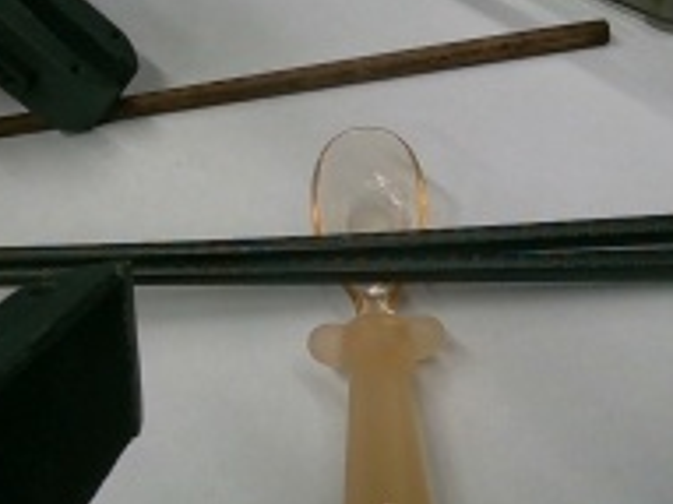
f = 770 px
Input: Measure the straight-line distance from the surface at x=26, y=463 to the surface at x=586, y=220. Give it in centimetres. Round it. Answer in JSON.
Output: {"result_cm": 13}
Input: Estimate the distance that separates the surface at x=646, y=5 and the surface at x=530, y=445. Give it in centimetres. Round it. Answer in JSON.
Output: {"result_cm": 14}
Input: Depth of the surface at x=311, y=79 minus depth of the surface at x=26, y=463 in centimetres? Round it. Answer in JSON.
Output: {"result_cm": 15}
Input: Can you tell me which is farther away, the surface at x=646, y=5 or the surface at x=431, y=407? Answer in JSON.
Output: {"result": "surface at x=646, y=5"}
Input: Distance of the surface at x=530, y=445 from the lens in centimetres? Round it. Answer in JSON.
Output: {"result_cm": 14}
Input: Depth reading at the surface at x=15, y=213 in centimetres? Round it. Answer in JSON.
Output: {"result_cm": 21}
